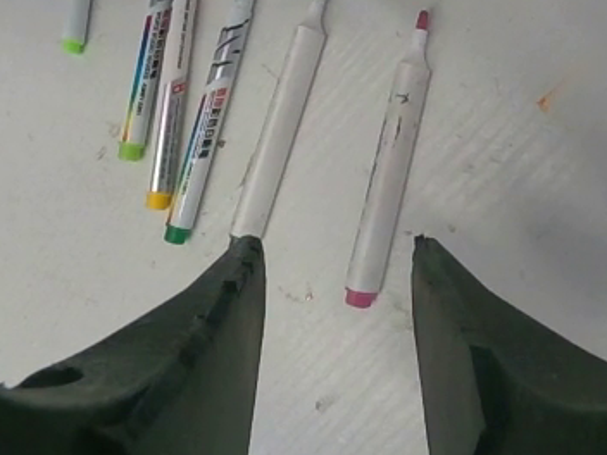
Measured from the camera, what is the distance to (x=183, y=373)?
79mm

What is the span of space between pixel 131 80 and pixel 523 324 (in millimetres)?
239

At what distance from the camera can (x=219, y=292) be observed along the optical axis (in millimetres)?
109

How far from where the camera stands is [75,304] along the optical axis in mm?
313

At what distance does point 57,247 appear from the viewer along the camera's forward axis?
1.033ft

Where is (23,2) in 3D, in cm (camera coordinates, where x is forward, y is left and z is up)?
(31.5, 13.1, 10.6)

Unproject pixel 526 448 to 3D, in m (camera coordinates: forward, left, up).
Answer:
(0.057, -0.019, -0.019)

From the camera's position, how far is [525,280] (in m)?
0.237

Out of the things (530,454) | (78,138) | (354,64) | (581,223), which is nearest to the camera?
(530,454)

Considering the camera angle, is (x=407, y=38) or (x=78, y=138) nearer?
(x=407, y=38)

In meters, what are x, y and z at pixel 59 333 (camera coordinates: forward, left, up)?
(0.317, 0.111, -0.048)

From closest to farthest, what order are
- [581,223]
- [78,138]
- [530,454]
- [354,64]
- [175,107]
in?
[530,454], [581,223], [354,64], [175,107], [78,138]

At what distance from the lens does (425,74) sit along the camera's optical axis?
240 mm

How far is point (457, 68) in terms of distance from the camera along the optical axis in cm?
24.1

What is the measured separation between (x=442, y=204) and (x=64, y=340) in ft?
0.604

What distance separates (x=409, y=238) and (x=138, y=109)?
126 mm

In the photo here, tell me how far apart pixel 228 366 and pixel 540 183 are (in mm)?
165

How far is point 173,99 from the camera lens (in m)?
0.278

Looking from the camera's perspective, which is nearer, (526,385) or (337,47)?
(526,385)

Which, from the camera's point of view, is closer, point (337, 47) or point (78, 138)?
point (337, 47)

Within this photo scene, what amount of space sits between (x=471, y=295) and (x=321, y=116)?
16.6 cm

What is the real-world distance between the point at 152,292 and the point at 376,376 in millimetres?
104

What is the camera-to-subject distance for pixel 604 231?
0.226 metres
